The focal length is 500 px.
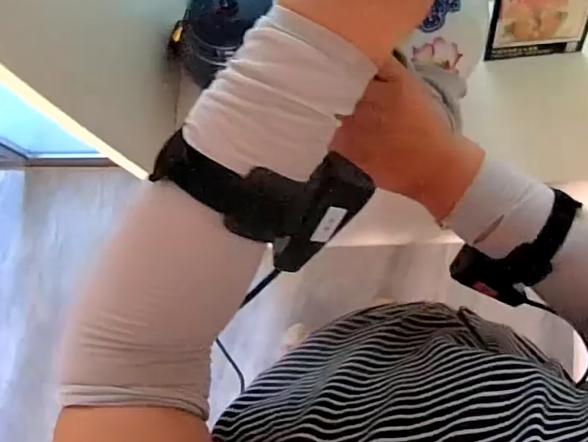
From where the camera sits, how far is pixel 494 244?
0.357m

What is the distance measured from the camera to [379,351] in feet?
1.191

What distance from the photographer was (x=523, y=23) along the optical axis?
0.496 metres

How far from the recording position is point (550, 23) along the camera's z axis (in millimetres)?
495

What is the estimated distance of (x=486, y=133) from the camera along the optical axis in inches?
22.18

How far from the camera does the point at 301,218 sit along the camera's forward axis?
27.1 centimetres

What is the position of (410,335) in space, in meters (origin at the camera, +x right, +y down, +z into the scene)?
(0.091, 0.093, 0.384)

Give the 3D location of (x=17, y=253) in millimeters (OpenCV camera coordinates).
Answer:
(-871, 127, 1407)

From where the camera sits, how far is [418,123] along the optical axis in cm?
34.5

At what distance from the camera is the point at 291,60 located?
0.213 meters

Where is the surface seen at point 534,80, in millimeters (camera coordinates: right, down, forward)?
(294, -164, 542)

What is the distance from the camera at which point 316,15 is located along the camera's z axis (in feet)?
0.714

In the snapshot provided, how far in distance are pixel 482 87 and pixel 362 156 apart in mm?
282
